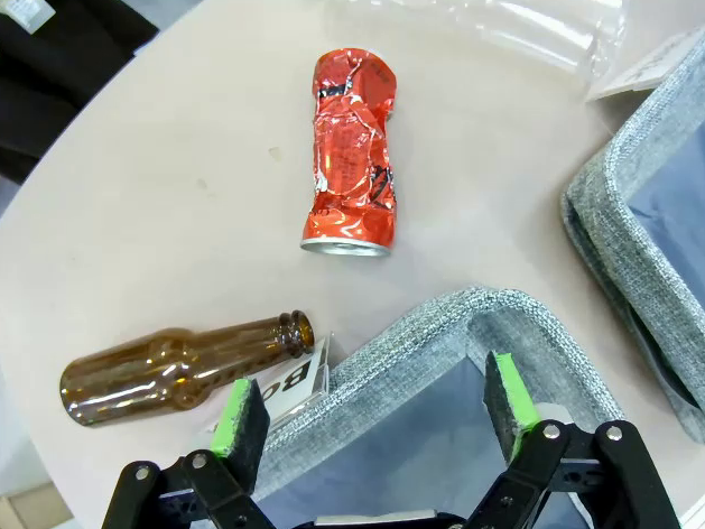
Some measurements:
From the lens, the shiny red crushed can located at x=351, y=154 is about 21.9 centimetres away.
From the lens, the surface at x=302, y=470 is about 23.9 centimetres away.
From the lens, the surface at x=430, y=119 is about 25.6 centimetres away.
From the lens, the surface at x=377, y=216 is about 21.0 centimetres away.
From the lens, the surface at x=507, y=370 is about 12.5 centimetres away.
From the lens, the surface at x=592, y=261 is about 22.2 centimetres away.
